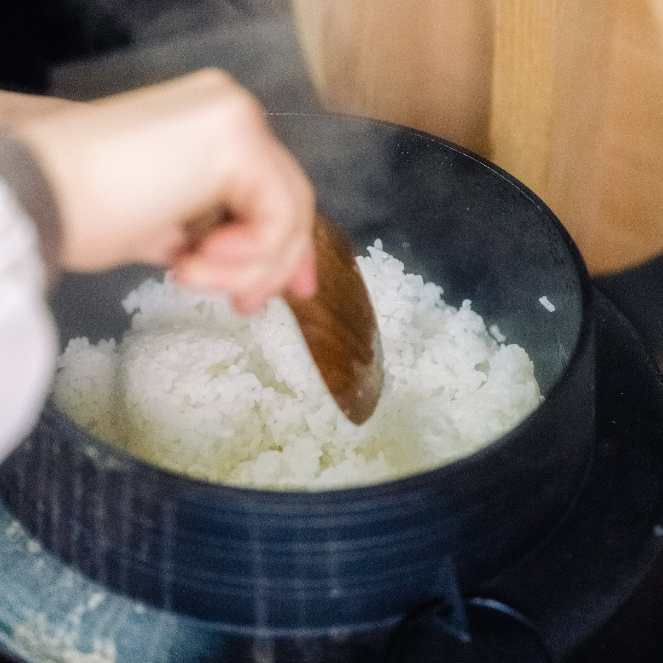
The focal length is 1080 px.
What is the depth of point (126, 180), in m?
0.387
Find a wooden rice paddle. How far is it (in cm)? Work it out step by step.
Location: (332, 319)
Edges: (224, 214), (378, 397)
Span in pixels = sqrt((378 - 224)**2 + (397 - 214)**2) = 239 px
True span ~ 11.0 cm
Distance from the camera = focal length * true span / span in pixels = 1080 * 11.0 / 239 = 49.7 cm
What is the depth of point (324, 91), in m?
0.667
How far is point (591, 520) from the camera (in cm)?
49.3
